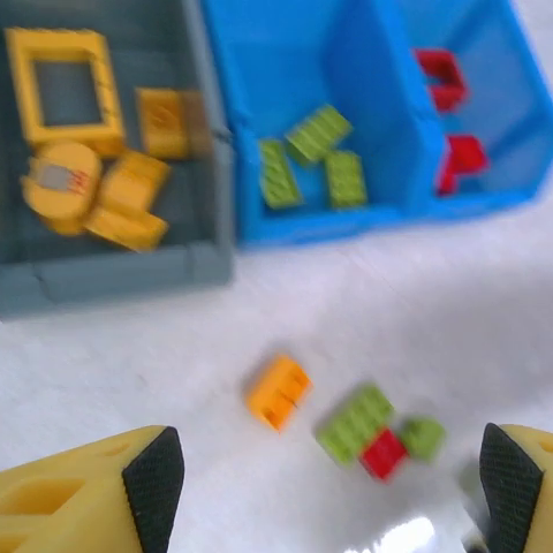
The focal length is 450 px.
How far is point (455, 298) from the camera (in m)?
0.454
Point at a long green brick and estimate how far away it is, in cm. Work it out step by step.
Position in the image: (325, 129)
Edges: (305, 121), (329, 150)
Size in the image = √((329 − 305)² + (150 − 121)²) = 38 px
Real size ≈ 3.5 cm
Depth = focal length × real size / size in the image = 450 × 3.5 / 38 = 41.4 cm
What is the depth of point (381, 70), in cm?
38.4
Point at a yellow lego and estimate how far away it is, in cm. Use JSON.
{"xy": [30, 45], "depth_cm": 34.3}
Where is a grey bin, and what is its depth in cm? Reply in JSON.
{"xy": [30, 267], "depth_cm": 27.6}
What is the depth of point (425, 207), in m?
0.395
